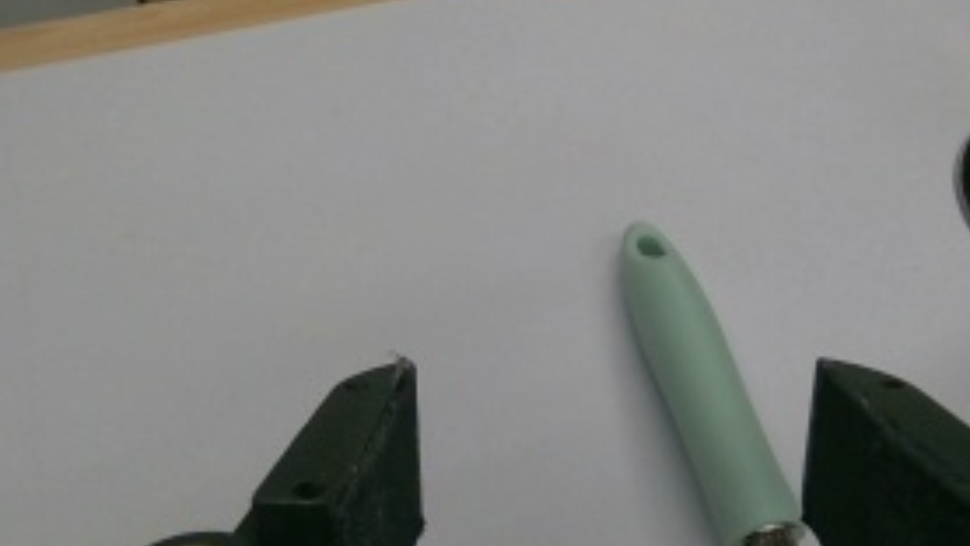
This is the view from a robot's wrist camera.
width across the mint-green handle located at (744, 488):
2.2 cm
